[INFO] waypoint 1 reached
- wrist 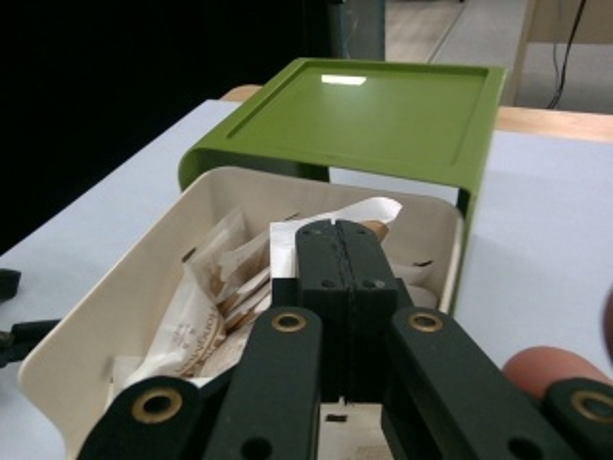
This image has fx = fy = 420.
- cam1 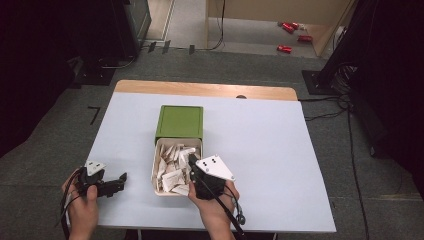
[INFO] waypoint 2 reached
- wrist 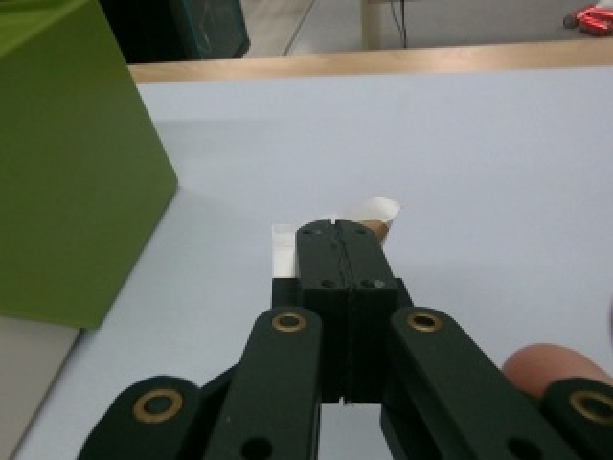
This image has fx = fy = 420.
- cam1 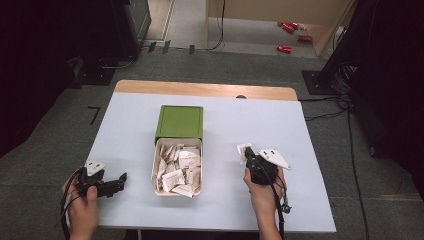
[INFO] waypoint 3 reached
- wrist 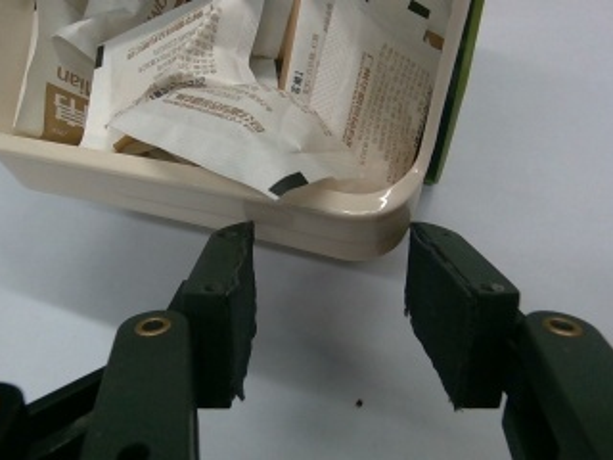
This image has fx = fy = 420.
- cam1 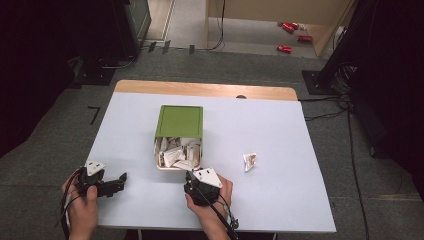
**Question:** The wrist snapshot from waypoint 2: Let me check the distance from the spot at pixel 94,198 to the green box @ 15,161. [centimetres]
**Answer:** 4.8 cm

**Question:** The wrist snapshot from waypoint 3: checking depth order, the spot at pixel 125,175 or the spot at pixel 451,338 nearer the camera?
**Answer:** The spot at pixel 451,338

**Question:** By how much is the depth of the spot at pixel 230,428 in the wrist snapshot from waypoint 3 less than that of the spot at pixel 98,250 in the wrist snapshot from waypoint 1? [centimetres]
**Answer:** 23.6 cm

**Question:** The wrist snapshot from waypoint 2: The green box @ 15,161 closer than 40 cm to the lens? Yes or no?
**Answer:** Yes

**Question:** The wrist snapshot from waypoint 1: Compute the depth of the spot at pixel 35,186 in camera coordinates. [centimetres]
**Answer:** 76.9 cm

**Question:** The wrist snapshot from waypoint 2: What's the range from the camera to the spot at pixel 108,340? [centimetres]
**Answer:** 21.4 cm

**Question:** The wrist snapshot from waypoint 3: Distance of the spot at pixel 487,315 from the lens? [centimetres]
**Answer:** 7.0 cm

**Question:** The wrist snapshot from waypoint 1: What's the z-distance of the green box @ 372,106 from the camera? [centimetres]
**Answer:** 22.7 cm

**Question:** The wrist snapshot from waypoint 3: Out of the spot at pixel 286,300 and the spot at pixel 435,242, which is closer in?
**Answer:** The spot at pixel 435,242

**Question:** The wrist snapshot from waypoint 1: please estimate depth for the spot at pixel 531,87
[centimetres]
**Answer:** 181.6 cm

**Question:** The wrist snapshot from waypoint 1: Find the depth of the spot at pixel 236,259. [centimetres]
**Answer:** 20.0 cm

